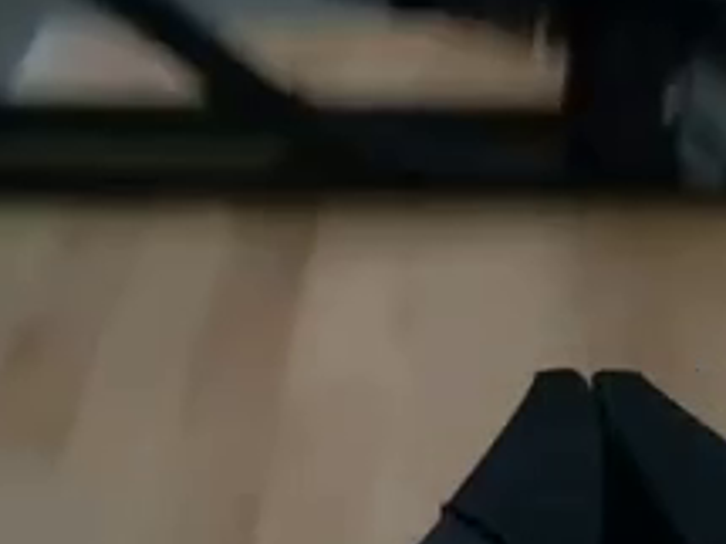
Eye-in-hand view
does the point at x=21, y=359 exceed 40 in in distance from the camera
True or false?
false
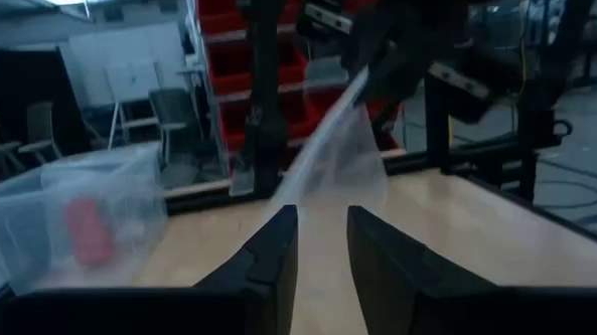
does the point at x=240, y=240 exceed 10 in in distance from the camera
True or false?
true
